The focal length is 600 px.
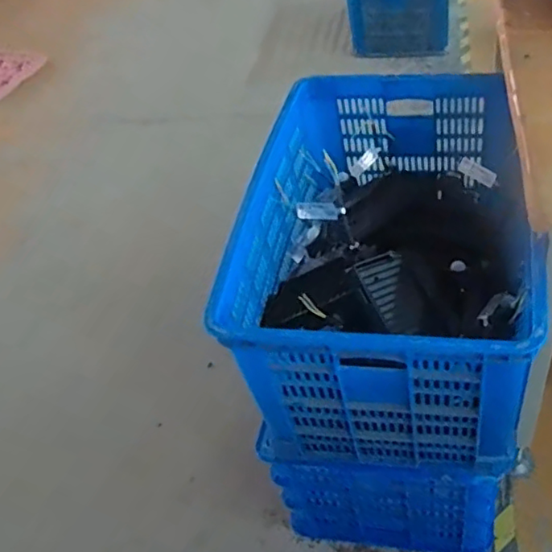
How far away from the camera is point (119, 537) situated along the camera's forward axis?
1420 mm

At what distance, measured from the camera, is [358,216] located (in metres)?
1.029

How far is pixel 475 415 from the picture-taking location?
2.575 ft

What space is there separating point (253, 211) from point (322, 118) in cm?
32.8

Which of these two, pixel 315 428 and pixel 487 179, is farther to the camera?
pixel 487 179

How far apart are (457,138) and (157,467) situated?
1.027m

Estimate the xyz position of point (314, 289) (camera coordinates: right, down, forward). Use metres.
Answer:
(0.064, 0.020, 0.908)

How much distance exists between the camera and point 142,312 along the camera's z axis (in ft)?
6.484

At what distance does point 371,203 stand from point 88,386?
94.1 centimetres

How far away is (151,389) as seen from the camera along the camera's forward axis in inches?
63.22

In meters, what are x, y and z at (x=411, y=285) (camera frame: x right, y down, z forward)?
(0.201, 0.014, 0.847)

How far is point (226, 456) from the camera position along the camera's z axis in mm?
1450

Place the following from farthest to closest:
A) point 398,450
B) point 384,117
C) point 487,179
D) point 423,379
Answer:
point 384,117 → point 487,179 → point 398,450 → point 423,379

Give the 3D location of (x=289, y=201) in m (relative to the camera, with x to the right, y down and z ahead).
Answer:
(0.032, -0.130, 1.063)

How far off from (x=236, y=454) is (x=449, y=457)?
26.14 inches

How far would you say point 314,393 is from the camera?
829mm

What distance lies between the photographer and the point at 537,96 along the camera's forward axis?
0.848m

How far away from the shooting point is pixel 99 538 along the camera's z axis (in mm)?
1428

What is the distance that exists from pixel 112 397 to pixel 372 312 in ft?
3.265

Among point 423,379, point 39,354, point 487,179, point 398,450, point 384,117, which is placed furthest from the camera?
point 39,354

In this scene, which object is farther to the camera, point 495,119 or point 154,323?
point 154,323

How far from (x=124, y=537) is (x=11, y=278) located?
0.921 m

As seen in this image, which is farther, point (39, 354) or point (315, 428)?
point (39, 354)
